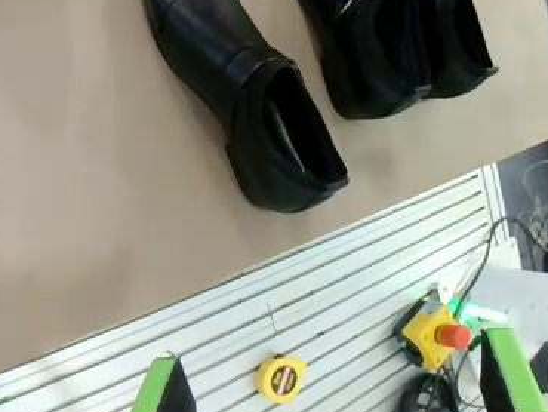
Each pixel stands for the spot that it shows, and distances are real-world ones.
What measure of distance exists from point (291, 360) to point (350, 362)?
121 mm

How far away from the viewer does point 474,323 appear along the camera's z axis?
2.736 ft

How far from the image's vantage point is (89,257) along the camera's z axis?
0.427m

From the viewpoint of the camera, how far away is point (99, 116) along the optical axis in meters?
0.432

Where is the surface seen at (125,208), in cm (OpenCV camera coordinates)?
(-12.6, 0.2, 44.4)

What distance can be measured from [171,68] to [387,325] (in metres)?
0.515

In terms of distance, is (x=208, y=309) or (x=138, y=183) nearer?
(x=138, y=183)

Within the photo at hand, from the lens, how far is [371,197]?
59.1cm

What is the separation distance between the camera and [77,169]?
0.422 meters

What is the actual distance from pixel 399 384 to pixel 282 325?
0.820ft

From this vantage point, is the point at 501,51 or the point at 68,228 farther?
the point at 501,51

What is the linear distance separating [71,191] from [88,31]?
135 millimetres

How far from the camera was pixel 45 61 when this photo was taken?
0.405 m

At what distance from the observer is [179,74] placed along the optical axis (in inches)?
17.91

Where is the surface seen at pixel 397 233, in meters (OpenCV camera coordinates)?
(0.187, 0.042, 0.801)

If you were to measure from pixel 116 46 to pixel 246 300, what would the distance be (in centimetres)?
35.4

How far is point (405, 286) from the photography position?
0.806 m

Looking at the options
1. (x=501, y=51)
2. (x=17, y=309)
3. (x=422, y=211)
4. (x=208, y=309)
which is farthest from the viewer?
(x=422, y=211)

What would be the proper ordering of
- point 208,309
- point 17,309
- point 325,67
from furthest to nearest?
point 208,309 > point 325,67 > point 17,309

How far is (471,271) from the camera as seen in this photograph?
2.927 feet

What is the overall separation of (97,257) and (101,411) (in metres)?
0.236

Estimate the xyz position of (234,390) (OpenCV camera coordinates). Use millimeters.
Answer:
(-52, 232, 653)

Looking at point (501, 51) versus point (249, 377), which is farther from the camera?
point (501, 51)
